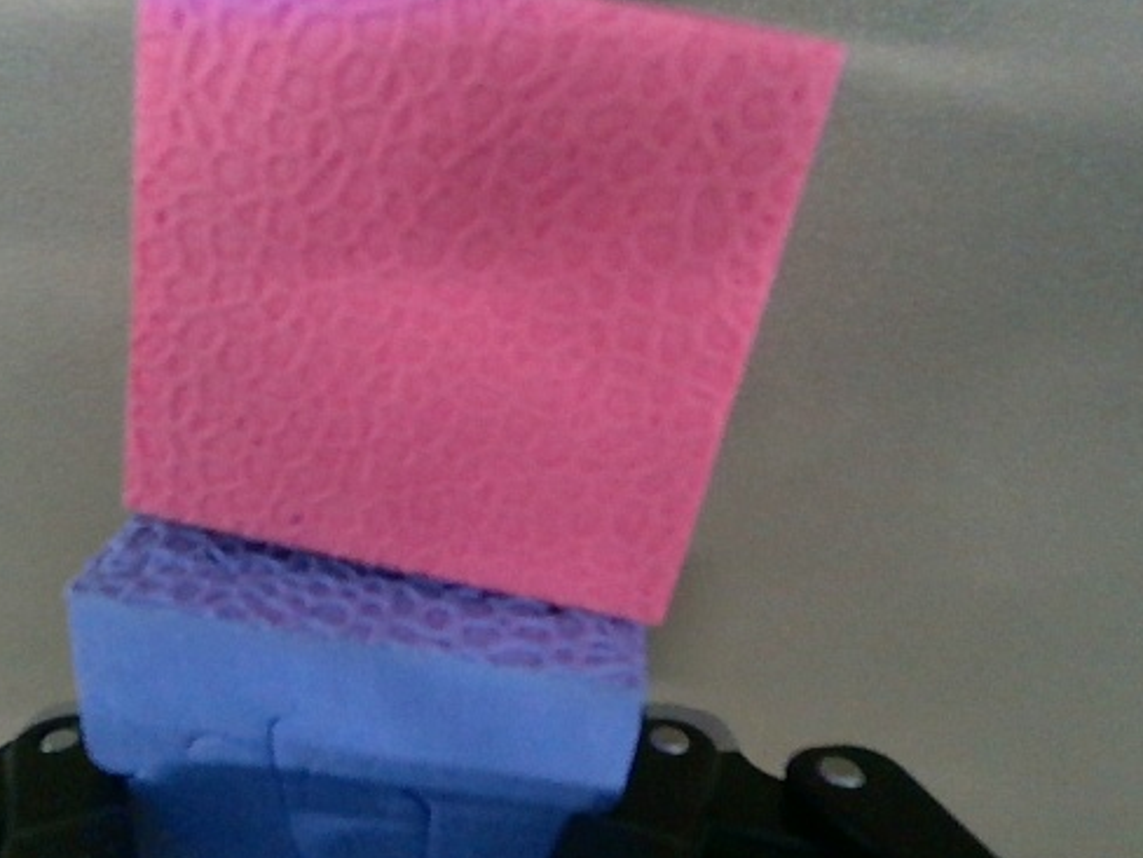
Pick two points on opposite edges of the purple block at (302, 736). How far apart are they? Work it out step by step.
True size ≈ 5.8 cm
Endpoints: (79, 688), (612, 803)
Size in pixels = √((612 - 79)² + (803 - 688)²) = 545 px
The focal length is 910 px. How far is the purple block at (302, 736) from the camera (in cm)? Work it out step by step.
Distance = focal length · true size / size in pixels = 910 · 5.8 / 545 = 9.7 cm
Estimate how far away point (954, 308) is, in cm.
13.9
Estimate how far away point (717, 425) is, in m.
0.08
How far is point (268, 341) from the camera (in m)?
0.09
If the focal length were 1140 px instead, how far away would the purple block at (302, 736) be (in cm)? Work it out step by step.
Distance = focal length · true size / size in pixels = 1140 · 5.8 / 545 = 12.1 cm
